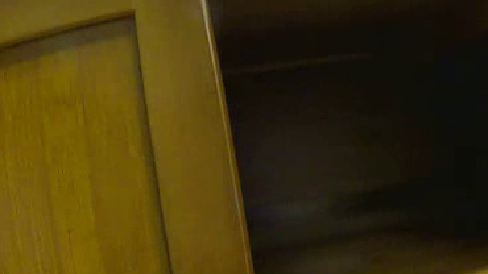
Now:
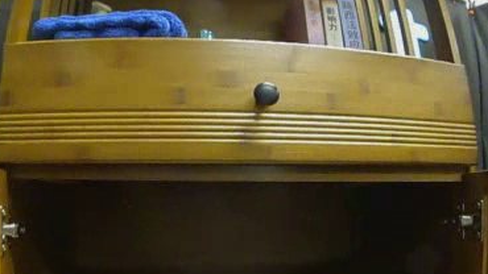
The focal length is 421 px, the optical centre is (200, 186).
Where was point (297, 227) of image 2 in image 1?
[351, 141]
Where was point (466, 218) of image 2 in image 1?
out of view
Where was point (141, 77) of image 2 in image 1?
out of view
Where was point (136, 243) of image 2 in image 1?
hidden
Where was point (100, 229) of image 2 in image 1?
hidden
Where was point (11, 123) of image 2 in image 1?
out of view
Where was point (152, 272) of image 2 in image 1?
hidden
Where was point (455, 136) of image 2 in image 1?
out of view
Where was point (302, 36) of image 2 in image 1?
out of view
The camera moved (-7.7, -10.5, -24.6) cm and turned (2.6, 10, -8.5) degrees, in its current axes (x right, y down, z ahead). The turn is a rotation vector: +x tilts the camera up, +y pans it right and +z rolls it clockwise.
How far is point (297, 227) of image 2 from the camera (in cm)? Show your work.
Same point in image 1: (351, 141)
Lens distortion: too large to triangulate
Estimated depth ≈ 77.2 cm
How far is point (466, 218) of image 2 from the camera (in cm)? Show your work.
Same point in image 1: out of view, so can't triangulate
Estimated depth ≈ 41.9 cm
